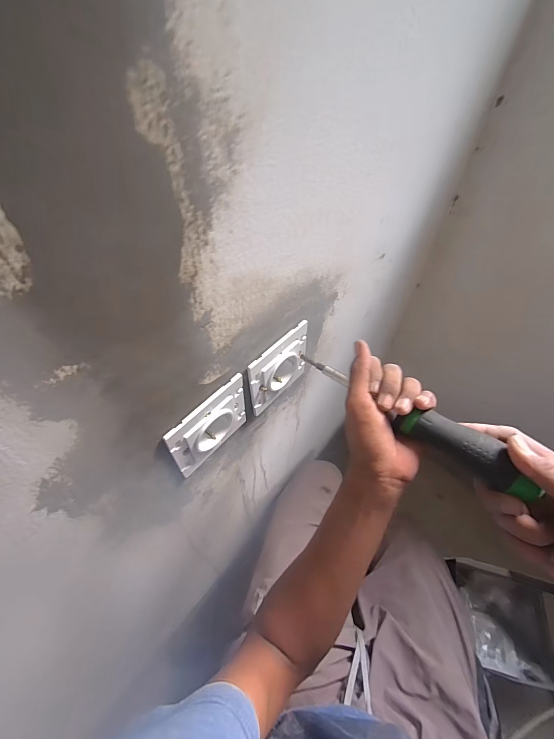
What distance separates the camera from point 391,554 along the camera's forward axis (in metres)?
0.654

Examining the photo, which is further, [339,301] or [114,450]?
[339,301]

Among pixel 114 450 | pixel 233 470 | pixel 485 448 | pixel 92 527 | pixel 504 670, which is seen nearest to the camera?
pixel 114 450

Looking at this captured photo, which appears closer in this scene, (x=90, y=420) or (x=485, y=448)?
(x=90, y=420)

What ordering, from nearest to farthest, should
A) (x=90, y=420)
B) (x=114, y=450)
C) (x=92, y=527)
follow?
(x=90, y=420) → (x=114, y=450) → (x=92, y=527)

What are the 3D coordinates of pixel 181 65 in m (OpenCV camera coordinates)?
(-0.036, -0.115, 0.122)

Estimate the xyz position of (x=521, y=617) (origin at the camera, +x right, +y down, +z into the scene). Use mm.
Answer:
(508, 517, 675)

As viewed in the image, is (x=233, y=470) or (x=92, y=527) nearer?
(x=92, y=527)

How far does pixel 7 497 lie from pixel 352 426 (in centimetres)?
24.3

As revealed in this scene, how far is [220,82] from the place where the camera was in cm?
13.7

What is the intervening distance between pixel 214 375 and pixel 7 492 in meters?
0.140

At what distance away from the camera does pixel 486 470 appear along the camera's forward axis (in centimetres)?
26.1

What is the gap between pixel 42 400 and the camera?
0.151 meters

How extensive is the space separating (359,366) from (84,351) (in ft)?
0.736

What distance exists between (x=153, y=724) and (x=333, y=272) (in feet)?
1.349

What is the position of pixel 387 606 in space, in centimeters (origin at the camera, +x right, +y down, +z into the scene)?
(19.5, 41.8, 57.1)

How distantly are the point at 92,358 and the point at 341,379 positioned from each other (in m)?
0.226

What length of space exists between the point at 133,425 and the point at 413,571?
631 mm

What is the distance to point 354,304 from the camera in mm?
438

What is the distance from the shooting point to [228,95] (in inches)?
5.61

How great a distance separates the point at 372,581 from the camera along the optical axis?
62.8cm

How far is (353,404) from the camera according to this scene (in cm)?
29.3

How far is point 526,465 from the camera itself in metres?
0.242
